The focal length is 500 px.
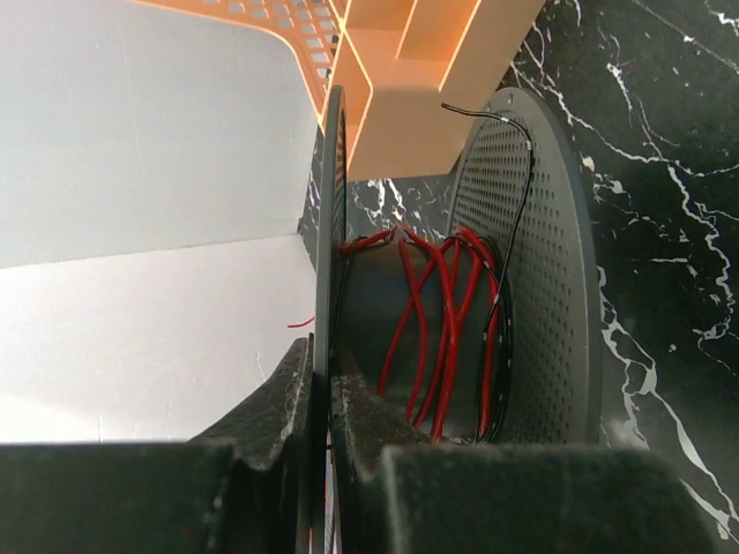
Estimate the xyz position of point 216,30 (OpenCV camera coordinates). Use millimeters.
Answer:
(-175, -282, 559)

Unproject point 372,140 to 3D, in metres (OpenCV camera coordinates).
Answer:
(0.001, -0.092, 0.337)

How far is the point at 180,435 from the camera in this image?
601 millimetres

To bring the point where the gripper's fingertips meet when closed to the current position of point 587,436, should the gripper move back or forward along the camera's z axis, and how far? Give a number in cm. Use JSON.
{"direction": "back", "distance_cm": 2.8}

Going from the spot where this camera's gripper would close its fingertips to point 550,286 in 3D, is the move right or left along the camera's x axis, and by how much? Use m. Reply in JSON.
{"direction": "right", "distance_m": 0.064}

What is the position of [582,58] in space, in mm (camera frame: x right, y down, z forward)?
(111, -114, 268)

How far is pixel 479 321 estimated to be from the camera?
0.174 metres

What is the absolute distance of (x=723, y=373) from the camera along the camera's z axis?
22.4cm

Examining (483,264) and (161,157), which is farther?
(161,157)

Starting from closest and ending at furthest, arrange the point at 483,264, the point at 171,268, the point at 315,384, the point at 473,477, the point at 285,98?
1. the point at 473,477
2. the point at 315,384
3. the point at 483,264
4. the point at 285,98
5. the point at 171,268

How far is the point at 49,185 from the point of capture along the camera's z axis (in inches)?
24.70

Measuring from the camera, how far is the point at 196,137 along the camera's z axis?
25.70 inches

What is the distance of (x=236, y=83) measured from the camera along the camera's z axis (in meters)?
0.615

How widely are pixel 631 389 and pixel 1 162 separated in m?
0.699

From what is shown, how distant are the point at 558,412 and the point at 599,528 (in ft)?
0.363

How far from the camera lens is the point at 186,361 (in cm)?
66.4

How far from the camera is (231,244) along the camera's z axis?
0.813 m

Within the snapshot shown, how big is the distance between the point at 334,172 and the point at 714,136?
175 mm

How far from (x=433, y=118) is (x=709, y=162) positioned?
167 mm

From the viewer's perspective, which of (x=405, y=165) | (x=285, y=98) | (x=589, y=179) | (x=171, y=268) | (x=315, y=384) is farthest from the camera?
(x=171, y=268)

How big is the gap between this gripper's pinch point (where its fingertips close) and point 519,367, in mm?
64

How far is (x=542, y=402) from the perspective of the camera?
0.144m

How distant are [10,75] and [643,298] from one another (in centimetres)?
63.6

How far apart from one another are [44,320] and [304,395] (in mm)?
715

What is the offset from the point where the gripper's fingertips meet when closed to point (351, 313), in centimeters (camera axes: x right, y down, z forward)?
(0.7, -0.7, 2.2)

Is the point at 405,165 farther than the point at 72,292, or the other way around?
the point at 72,292
